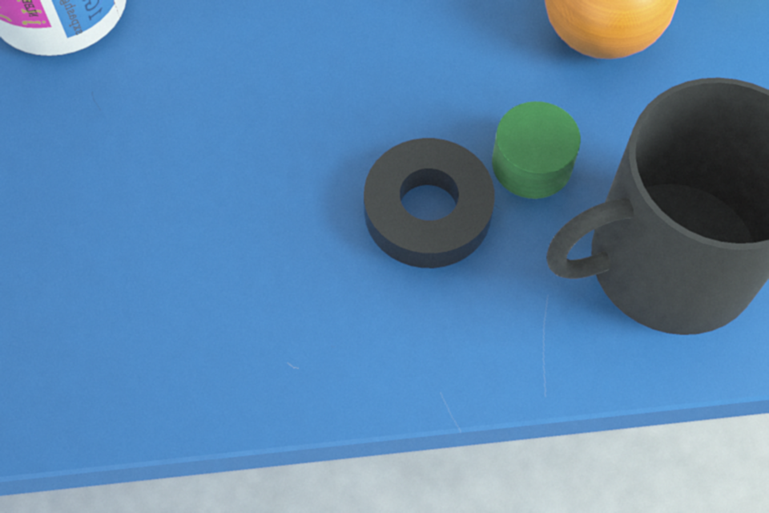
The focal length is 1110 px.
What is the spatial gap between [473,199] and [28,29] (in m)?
0.270

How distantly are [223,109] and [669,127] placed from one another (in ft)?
0.826

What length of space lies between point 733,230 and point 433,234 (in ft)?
0.541

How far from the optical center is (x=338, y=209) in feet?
2.019

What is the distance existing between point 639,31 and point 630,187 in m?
0.138

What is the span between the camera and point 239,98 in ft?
2.121

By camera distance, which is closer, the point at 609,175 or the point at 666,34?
the point at 609,175

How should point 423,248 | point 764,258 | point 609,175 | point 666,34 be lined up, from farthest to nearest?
point 666,34, point 609,175, point 423,248, point 764,258

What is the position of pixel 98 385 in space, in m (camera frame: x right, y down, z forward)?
(-0.147, 0.066, 0.571)

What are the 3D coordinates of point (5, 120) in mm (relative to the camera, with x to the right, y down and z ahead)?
(-218, -78, 640)

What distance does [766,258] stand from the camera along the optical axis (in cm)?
50.5

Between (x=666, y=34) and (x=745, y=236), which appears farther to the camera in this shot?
(x=666, y=34)

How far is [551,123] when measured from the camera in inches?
23.83

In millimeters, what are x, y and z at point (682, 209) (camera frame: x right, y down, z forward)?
(164, -26, 611)

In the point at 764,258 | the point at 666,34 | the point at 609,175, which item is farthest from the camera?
the point at 666,34

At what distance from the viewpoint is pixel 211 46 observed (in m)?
0.662

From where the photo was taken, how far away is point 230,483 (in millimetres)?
1499

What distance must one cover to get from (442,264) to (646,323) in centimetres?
11.1

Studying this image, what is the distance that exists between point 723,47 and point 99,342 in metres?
0.398

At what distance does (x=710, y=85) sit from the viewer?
53.1 cm

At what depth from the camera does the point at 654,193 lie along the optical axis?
615mm

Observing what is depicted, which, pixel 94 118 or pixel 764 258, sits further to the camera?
pixel 94 118

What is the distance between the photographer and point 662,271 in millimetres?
530
